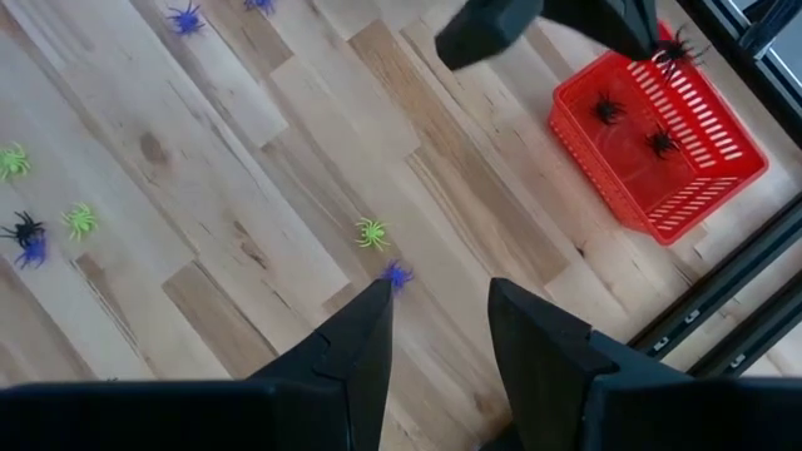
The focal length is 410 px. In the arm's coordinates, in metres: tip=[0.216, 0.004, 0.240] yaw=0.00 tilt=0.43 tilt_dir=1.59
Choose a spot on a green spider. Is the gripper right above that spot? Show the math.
Green spider: at (79, 219)
Going straight down, the gripper lands at: (422, 265)
Error right in the image ~ -0.303 m
Error up in the image ~ 0.039 m
Image right, in the arm's axes = (cos(yaw), sin(yaw)) = (cos(0.00), sin(0.00)) = (1.000, 0.000)
Image up, in the arm's axes = (-sin(yaw), cos(yaw)) = (0.000, 1.000)
Move = error right * image right + error up * image up = -0.303 * (1.000, 0.000) + 0.039 * (0.000, 1.000) = (-0.303, 0.039) m
Target = tip + move = (0.216, 0.004) + (-0.303, 0.039) = (-0.087, 0.043) m
Length of the move = sqrt((-0.303)**2 + 0.039**2) = 0.305 m
Lined up (within 0.02 m)? 0.305 >= 0.02, so no
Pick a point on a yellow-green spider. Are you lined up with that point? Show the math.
Yellow-green spider: at (15, 167)
Going straight down, the gripper lands at: (422, 265)
Error right in the image ~ -0.359 m
Error up in the image ~ 0.085 m
Image right, in the arm's axes = (cos(yaw), sin(yaw)) = (cos(0.00), sin(0.00)) = (1.000, 0.000)
Image up, in the arm's axes = (-sin(yaw), cos(yaw)) = (0.000, 1.000)
Move = error right * image right + error up * image up = -0.359 * (1.000, 0.000) + 0.085 * (0.000, 1.000) = (-0.359, 0.085) m
Target = tip + move = (0.216, 0.004) + (-0.359, 0.085) = (-0.143, 0.089) m
Length of the move = sqrt((-0.359)**2 + 0.085**2) = 0.369 m
Lined up (within 0.02 m)? 0.369 >= 0.02, so no
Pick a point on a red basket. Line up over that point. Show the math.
Red basket: at (661, 193)
Going straight down, the gripper lands at: (422, 265)
Error right in the image ~ 0.222 m
Error up in the image ~ 0.067 m
Image right, in the arm's axes = (cos(yaw), sin(yaw)) = (cos(0.00), sin(0.00)) = (1.000, 0.000)
Image up, in the arm's axes = (-sin(yaw), cos(yaw)) = (0.000, 1.000)
Move = error right * image right + error up * image up = 0.222 * (1.000, 0.000) + 0.067 * (0.000, 1.000) = (0.222, 0.067) m
Target = tip + move = (0.216, 0.004) + (0.222, 0.067) = (0.438, 0.071) m
Length of the move = sqrt(0.222**2 + 0.067**2) = 0.232 m
Lined up before the move (within 0.02 m)? 0.232 >= 0.02, so no
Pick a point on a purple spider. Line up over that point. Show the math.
Purple spider: at (188, 23)
Going straight down, the gripper lands at: (422, 265)
Error right in the image ~ -0.215 m
Error up in the image ~ 0.220 m
Image right, in the arm's axes = (cos(yaw), sin(yaw)) = (cos(0.00), sin(0.00)) = (1.000, 0.000)
Image up, in the arm's axes = (-sin(yaw), cos(yaw)) = (0.000, 1.000)
Move = error right * image right + error up * image up = -0.215 * (1.000, 0.000) + 0.220 * (0.000, 1.000) = (-0.215, 0.220) m
Target = tip + move = (0.216, 0.004) + (-0.215, 0.220) = (0.001, 0.224) m
Length of the move = sqrt((-0.215)**2 + 0.220**2) = 0.308 m
Lined up before the move (within 0.02 m)? 0.308 >= 0.02, so no
